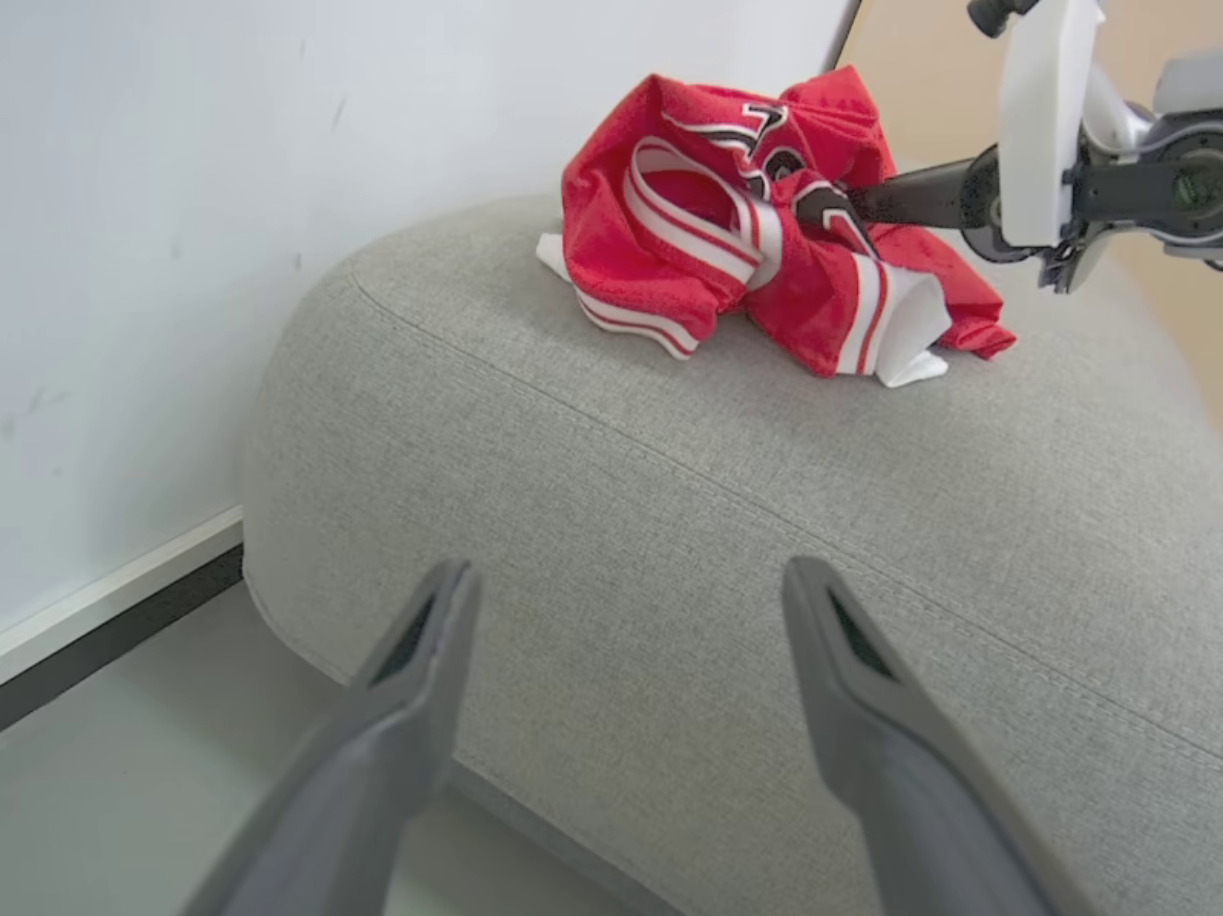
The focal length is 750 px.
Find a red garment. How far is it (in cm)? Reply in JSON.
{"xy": [708, 219], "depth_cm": 32.7}
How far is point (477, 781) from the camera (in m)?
0.437
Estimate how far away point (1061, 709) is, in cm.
28.4
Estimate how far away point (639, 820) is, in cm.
36.7
